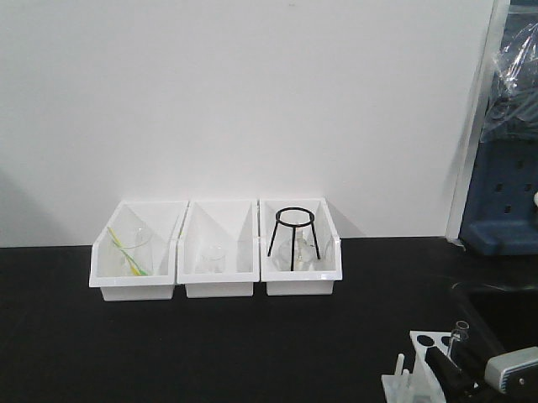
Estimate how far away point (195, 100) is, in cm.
86.3
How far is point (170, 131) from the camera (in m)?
0.885
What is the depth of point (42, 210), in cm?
95.1
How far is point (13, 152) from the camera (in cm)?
89.1
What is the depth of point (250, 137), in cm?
90.4
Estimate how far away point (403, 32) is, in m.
0.831
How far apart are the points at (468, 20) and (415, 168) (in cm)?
31.9
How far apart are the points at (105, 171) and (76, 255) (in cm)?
21.2
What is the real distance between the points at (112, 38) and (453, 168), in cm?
79.0
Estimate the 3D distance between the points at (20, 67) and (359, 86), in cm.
68.3
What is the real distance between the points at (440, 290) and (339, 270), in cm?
22.5
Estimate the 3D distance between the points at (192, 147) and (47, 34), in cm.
34.8
